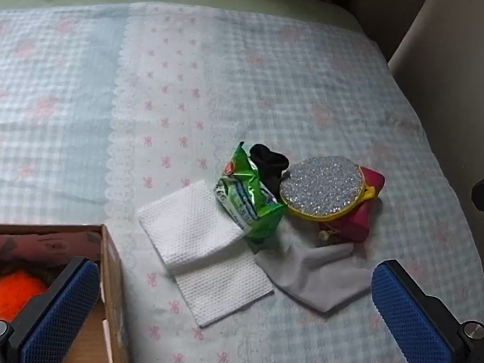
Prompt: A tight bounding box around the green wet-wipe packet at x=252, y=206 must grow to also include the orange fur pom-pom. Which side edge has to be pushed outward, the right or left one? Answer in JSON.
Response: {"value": "left"}

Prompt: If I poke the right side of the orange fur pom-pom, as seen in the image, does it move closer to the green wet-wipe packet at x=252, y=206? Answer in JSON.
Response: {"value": "no"}

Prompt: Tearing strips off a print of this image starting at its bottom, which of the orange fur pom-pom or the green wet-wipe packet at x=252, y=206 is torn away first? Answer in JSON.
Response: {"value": "the orange fur pom-pom"}

